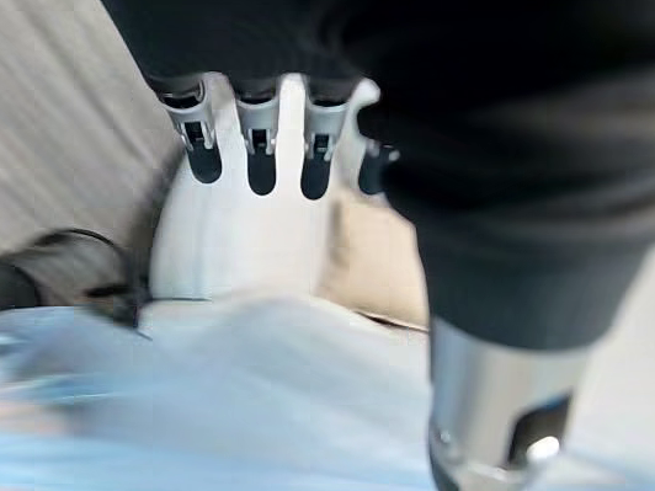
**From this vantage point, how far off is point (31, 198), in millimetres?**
Point (31, 198) sits about 603 millimetres away.

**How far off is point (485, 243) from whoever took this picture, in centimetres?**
Roughly 6.1 centimetres.

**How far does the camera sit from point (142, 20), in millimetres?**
Depth: 81 millimetres.

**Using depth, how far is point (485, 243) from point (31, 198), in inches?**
Just about 29.0 inches.

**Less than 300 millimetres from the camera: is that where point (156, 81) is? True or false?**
true

